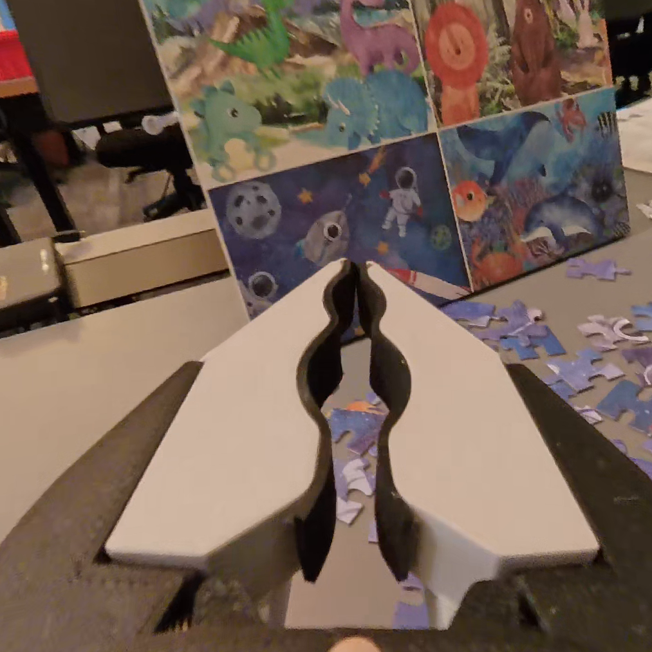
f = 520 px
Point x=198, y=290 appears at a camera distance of 16.6 in.
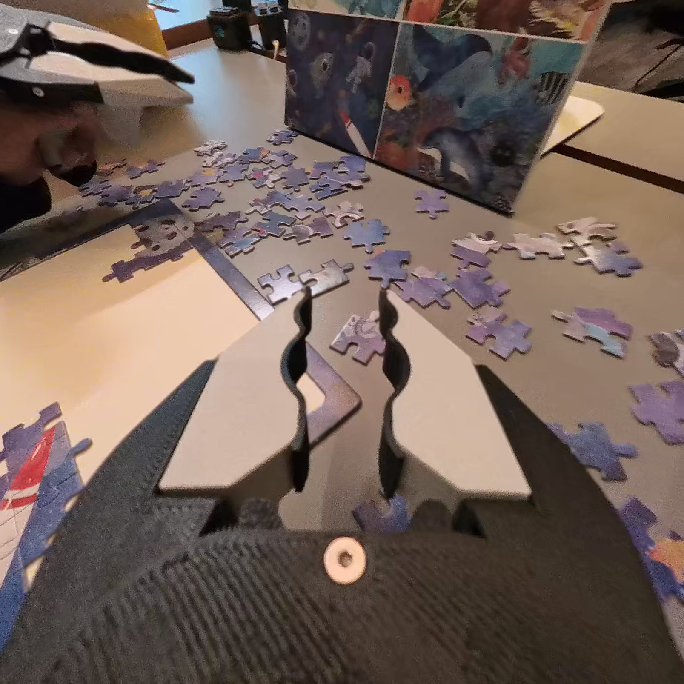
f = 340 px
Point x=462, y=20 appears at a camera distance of 9.5 in.
